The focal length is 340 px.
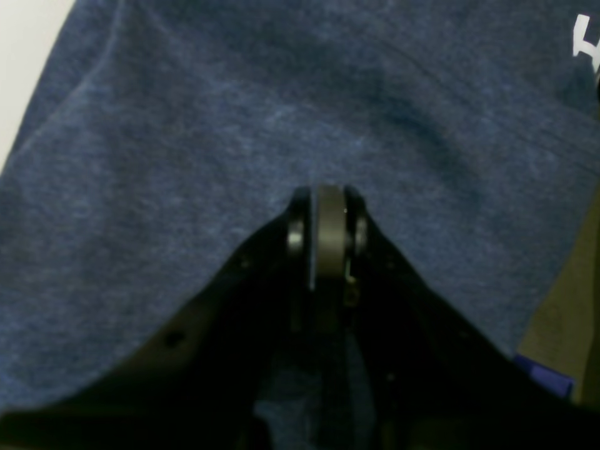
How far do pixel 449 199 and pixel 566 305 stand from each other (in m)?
1.007

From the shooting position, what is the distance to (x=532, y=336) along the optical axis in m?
0.849

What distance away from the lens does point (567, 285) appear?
87.0 centimetres

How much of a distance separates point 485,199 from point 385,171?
0.162 ft

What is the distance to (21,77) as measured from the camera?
0.150 meters

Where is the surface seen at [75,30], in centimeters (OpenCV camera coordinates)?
(-8.7, -7.6, 14.0)

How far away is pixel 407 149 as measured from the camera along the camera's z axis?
0.149 meters

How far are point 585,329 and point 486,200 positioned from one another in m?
1.060

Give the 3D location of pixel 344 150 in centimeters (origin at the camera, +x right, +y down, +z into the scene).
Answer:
(2.0, -3.3, 14.8)

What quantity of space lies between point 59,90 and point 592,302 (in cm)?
120.9

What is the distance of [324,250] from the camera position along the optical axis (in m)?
0.092

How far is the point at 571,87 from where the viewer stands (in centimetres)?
16.0

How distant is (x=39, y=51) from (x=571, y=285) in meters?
1.148

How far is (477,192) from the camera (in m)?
0.150

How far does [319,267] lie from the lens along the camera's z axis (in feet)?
0.304

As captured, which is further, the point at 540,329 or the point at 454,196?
the point at 540,329

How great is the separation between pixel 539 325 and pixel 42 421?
1.082 m

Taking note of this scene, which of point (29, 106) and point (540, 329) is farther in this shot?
point (540, 329)

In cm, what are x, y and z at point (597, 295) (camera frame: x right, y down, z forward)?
(84.4, 19.9, 88.5)

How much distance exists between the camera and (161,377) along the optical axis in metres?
0.056
